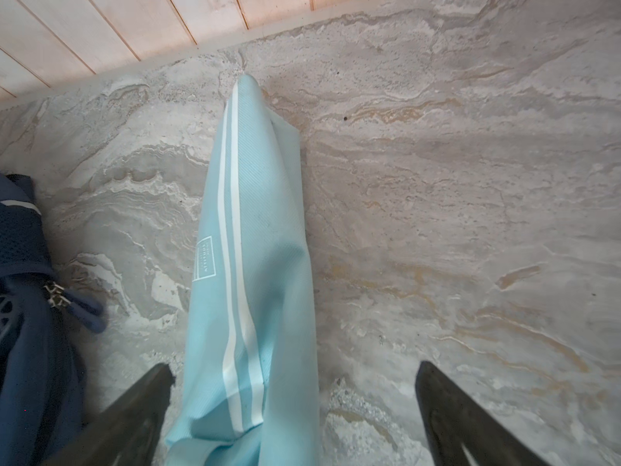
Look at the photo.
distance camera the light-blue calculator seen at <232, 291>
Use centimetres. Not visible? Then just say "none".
none
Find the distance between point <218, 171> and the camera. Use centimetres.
14.9 cm
